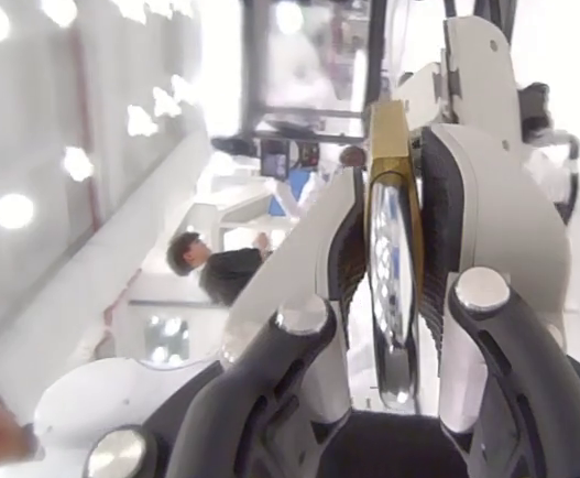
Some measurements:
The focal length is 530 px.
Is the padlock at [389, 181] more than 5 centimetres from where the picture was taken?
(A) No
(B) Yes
(B) Yes
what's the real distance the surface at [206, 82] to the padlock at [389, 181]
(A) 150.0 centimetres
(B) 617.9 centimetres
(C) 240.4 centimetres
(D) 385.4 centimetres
(B) 617.9 centimetres
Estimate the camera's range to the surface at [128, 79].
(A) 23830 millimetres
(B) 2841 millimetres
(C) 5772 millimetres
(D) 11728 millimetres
(C) 5772 millimetres
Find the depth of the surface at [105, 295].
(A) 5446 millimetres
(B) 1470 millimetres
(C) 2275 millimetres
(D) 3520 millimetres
(A) 5446 millimetres
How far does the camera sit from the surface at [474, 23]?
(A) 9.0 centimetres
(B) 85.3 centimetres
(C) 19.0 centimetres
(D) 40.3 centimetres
(C) 19.0 centimetres
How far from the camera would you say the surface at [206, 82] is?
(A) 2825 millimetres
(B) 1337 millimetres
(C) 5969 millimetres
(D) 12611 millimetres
(C) 5969 millimetres
